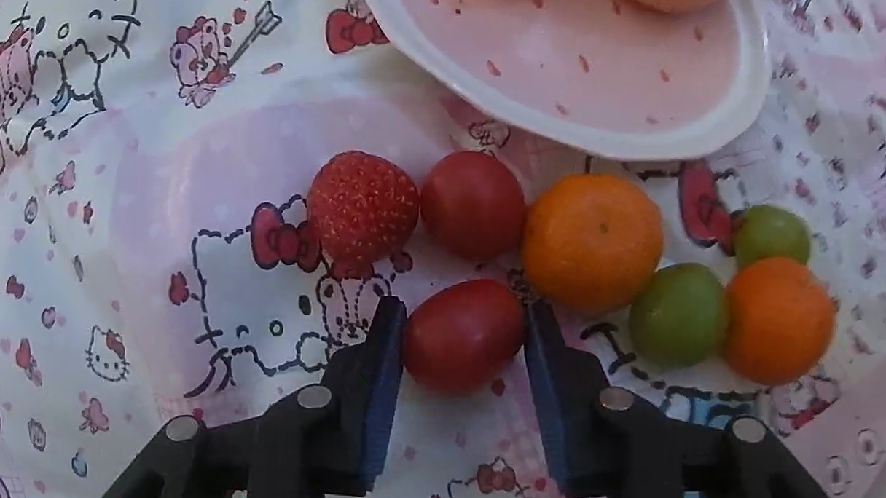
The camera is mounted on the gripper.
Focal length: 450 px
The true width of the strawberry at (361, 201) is 1.2 inches.
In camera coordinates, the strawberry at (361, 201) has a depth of 4.6 inches.
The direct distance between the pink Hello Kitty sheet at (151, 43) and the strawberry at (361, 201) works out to 4.9 inches.
